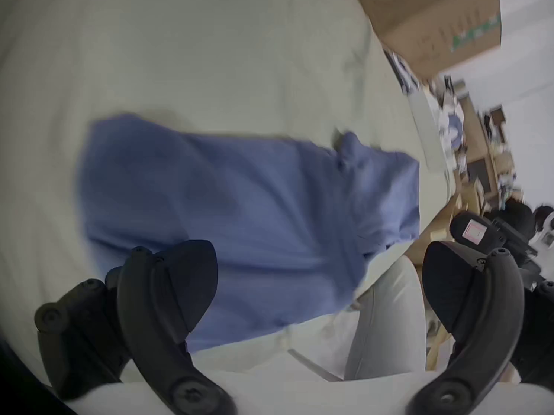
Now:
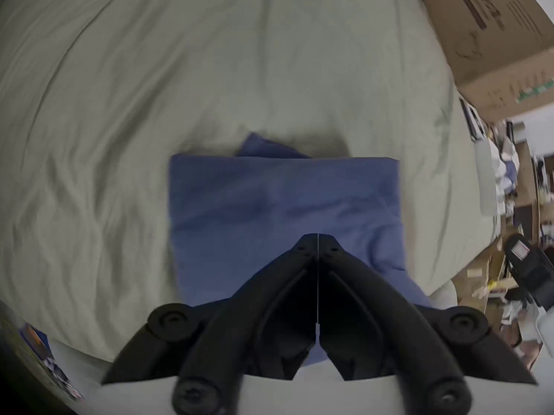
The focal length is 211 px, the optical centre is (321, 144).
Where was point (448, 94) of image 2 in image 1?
[364, 39]
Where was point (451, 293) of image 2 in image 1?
[407, 271]
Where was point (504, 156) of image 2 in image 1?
[446, 109]
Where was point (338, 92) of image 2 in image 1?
[169, 28]
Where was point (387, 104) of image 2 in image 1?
[254, 38]
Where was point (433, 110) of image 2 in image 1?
[340, 52]
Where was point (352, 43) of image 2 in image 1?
out of view
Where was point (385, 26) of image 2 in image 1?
out of view
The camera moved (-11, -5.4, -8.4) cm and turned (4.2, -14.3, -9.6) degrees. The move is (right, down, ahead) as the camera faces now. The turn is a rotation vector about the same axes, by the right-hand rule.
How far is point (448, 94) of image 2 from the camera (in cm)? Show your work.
In image 1: (364, 39)
Lens distortion: too large to triangulate
Depth ≈ 58.0 cm
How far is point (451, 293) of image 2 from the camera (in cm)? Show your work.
In image 1: (407, 271)
Lens distortion: too large to triangulate
Depth ≈ 36.1 cm
